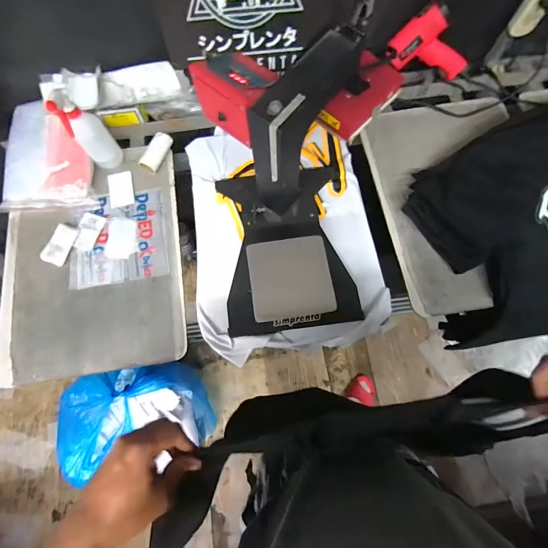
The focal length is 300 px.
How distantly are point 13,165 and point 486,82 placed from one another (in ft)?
4.152

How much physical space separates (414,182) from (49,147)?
907mm

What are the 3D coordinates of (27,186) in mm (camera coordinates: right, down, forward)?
(-627, -224, 758)

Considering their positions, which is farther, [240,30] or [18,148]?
[18,148]

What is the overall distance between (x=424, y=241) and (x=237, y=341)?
0.492m

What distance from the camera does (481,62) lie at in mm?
824

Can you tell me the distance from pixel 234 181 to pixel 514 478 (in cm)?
160.6

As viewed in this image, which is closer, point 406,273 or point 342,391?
point 406,273

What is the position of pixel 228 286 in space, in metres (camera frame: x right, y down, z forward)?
(-0.102, 0.028, 0.672)

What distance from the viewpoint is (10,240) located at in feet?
2.385

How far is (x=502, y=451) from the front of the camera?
1.275 metres

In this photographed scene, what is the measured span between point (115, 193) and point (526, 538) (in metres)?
1.803

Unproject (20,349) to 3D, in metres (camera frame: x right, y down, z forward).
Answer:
(-0.557, 0.166, 0.654)

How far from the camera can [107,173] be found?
30.40 inches

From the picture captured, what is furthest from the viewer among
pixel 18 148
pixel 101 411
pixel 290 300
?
pixel 101 411

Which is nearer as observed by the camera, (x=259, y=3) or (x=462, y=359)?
(x=259, y=3)

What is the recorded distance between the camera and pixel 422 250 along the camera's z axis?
0.697m

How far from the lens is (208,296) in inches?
26.87

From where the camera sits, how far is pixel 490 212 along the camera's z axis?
2.165ft

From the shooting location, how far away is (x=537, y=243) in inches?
26.02

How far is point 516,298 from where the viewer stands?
65.7 cm

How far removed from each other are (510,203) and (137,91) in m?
0.940

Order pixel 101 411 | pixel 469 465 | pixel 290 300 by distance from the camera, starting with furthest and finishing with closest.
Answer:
pixel 469 465
pixel 101 411
pixel 290 300
